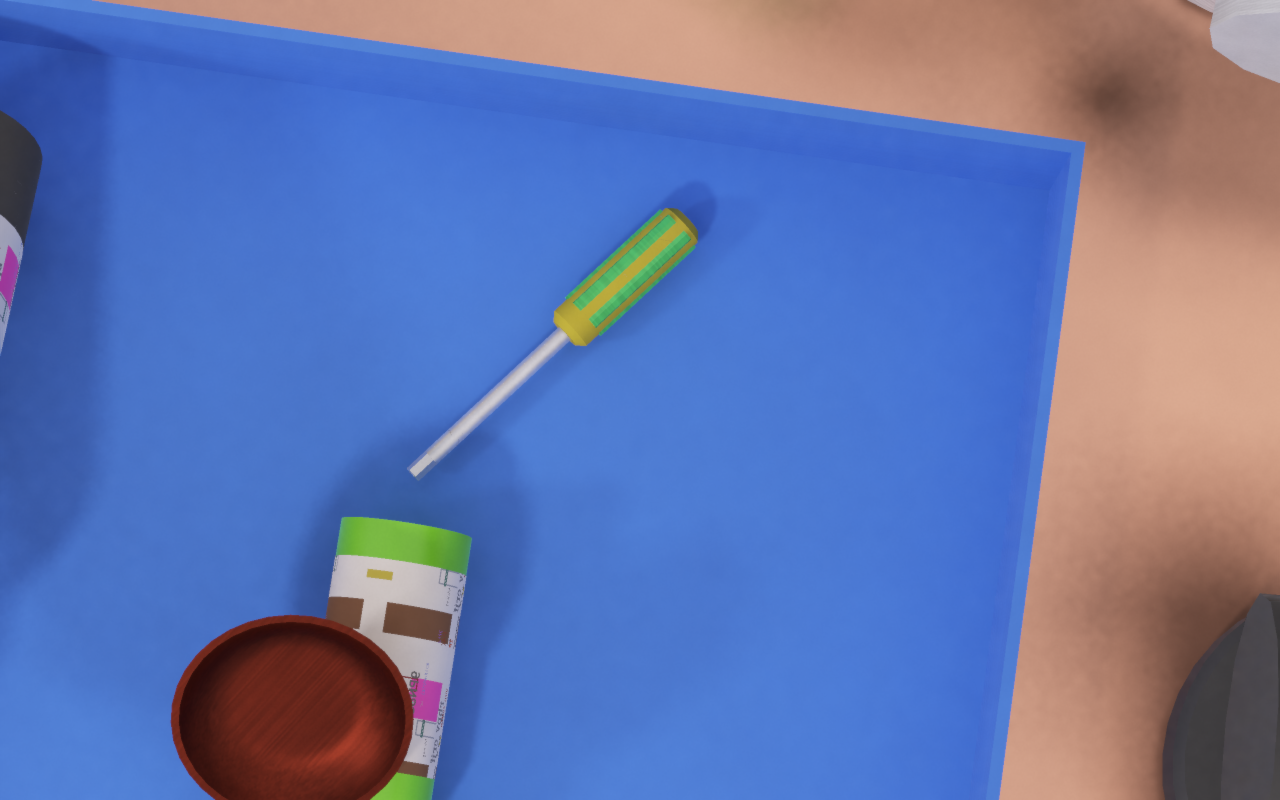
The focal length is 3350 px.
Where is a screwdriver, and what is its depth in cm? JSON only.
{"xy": [584, 314], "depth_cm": 132.9}
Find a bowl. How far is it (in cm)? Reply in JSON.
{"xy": [292, 713], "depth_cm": 126.4}
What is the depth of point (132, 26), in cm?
130.6
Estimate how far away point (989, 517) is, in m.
1.336
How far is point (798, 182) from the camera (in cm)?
135.6
